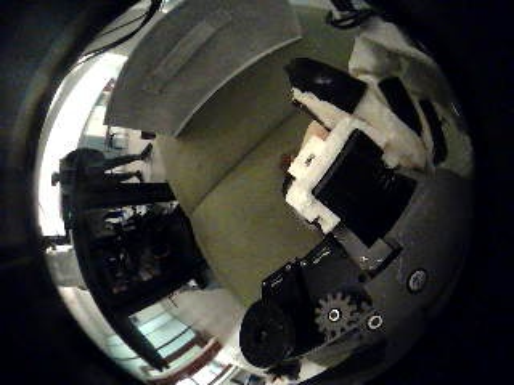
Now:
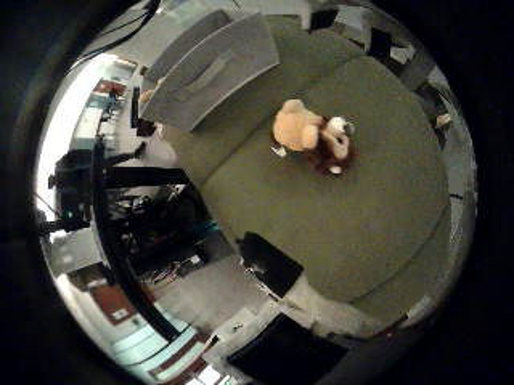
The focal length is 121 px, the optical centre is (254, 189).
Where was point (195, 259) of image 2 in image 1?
[192, 282]
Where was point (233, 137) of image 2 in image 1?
[230, 145]
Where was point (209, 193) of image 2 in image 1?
[198, 225]
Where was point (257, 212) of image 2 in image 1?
[265, 269]
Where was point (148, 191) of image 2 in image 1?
hidden
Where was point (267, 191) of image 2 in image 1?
[283, 243]
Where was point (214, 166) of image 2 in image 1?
[203, 188]
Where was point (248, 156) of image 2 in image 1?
[253, 180]
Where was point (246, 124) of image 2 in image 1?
[251, 124]
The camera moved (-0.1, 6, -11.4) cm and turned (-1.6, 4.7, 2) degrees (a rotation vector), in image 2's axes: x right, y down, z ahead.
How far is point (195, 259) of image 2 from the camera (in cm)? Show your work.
In image 1: (192, 282)
Lens distortion: too large to triangulate
Estimated depth ≈ 51.6 cm
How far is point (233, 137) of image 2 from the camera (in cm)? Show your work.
In image 1: (230, 145)
Lens distortion: small
Corrected for the turn = (230, 145) rotated by (1.6, -4.7, -2) degrees = (218, 141)
Parallax in x = 218 − 233 = -15 px
Pixels from centre = 218 − 254 = -36 px
Depth = (focal length × move right − pixels from centre × move ahead) / parallax = (121 × (-0.1) − (-36) × (-11.4)) / (-15) = (-12.1 − 410.4) / (-15) = -422.5 / (-15) = 28.2 cm
